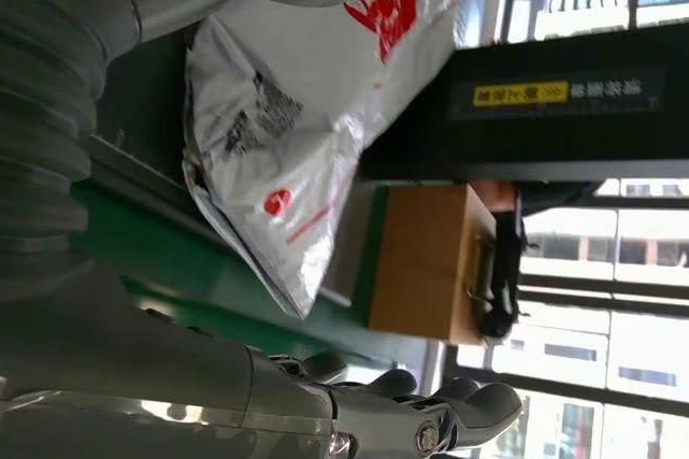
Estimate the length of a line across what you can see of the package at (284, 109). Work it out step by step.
Actual size ≈ 13.0 cm
Edge pixels: (186, 55), (362, 152)
Size in the image = √((362 − 186)² + (152 − 55)²) = 201 px
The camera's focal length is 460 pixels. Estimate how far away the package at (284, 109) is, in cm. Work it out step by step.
Depth = focal length × actual size ÷ size in the image = 460 × 13.0 ÷ 201 = 29.8 cm
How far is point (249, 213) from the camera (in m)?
0.300
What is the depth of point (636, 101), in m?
0.424
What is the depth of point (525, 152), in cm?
45.7
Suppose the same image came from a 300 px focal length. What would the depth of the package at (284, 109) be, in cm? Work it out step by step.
Depth = focal length × actual size ÷ size in the image = 300 × 13.0 ÷ 201 = 19.4 cm
